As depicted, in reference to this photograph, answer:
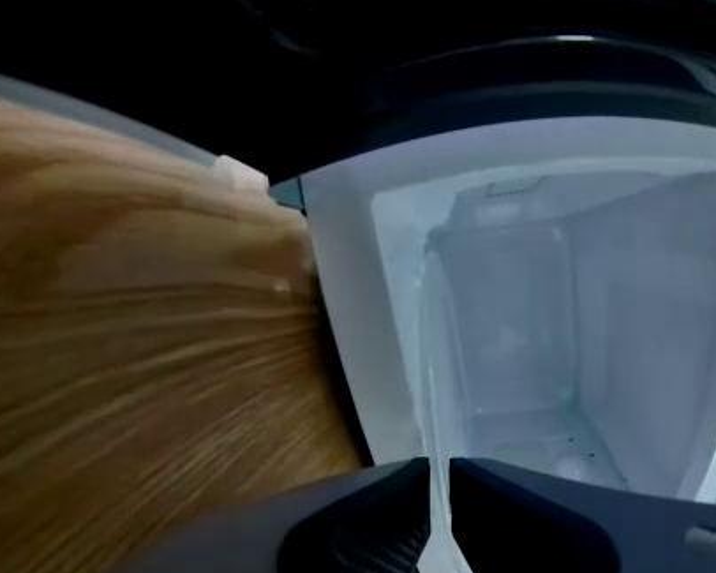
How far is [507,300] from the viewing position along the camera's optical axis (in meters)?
0.309

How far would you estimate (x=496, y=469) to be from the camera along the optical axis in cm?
6.7

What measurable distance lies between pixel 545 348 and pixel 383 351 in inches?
12.15

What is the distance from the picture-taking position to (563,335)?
284 mm

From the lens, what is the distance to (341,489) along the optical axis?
0.070 metres

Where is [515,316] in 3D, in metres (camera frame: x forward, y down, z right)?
(0.307, 0.036, 0.206)

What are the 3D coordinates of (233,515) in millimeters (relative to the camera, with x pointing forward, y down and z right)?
(58, 60, -39)

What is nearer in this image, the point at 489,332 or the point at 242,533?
the point at 242,533

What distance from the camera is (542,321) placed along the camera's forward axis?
0.294 meters

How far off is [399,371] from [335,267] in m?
0.052

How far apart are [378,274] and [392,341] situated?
29mm

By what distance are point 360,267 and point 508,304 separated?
10.95 inches

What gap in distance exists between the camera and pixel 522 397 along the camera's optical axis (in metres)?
0.311

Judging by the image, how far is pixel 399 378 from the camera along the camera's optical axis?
112 mm

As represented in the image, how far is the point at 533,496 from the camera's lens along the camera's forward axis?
47mm

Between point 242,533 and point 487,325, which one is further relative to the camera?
point 487,325
